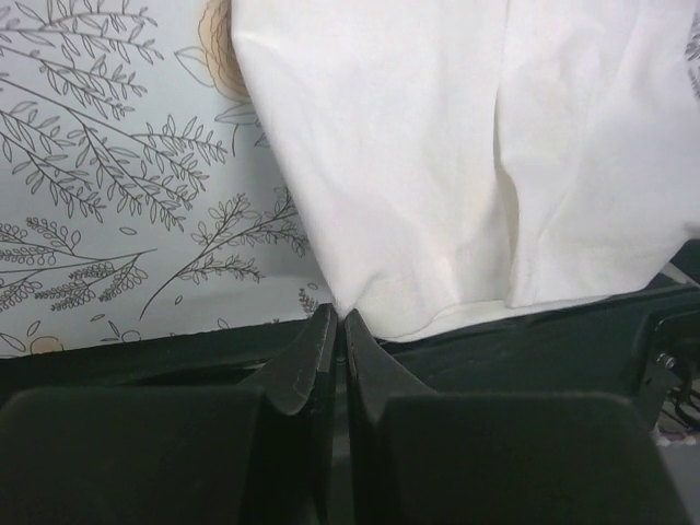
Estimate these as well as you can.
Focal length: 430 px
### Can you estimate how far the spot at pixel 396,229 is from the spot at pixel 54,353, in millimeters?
Approx. 142 millimetres.

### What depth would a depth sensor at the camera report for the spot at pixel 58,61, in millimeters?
Approx. 136 millimetres.

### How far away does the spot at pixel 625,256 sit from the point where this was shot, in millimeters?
Approx. 197 millimetres.

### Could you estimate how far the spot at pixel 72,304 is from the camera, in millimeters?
Approx. 160 millimetres.

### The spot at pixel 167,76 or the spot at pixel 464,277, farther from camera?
The spot at pixel 464,277.

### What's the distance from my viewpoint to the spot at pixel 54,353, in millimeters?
Approx. 162 millimetres.

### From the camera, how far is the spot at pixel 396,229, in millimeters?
Approx. 176 millimetres.

